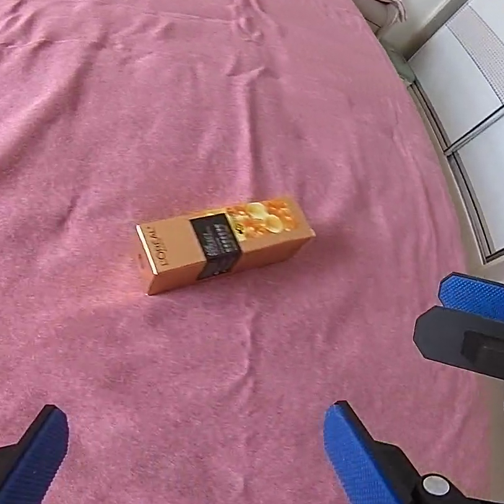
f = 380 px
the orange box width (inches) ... 1.8
